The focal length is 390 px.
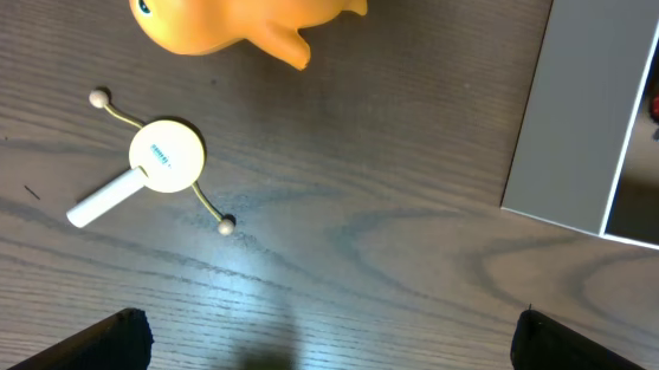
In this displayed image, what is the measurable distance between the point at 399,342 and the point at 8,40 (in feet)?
1.173

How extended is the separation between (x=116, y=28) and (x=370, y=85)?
0.181m

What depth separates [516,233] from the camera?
315 millimetres

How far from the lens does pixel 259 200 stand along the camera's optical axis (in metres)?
0.286

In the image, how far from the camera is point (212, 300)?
0.949 ft

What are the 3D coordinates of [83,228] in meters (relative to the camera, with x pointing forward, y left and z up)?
(0.272, 0.177, -0.032)

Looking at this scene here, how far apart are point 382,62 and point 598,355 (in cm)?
25.0

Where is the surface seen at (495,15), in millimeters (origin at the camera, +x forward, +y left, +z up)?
(294, -126, 128)

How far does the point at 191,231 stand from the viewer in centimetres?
28.2

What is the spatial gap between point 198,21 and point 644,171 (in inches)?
14.23

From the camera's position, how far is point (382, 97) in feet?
0.950

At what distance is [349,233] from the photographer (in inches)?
11.70

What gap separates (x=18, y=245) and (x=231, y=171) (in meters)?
0.159

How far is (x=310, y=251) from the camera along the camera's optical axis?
0.295m

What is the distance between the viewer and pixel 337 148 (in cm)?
28.9

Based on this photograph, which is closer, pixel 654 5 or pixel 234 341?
pixel 654 5

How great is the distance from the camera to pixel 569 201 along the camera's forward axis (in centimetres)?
24.2

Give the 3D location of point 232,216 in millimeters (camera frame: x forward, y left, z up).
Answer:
(285, 72, -24)

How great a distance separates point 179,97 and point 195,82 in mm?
16

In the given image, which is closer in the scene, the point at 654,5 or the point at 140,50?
the point at 654,5

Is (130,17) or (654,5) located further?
(130,17)
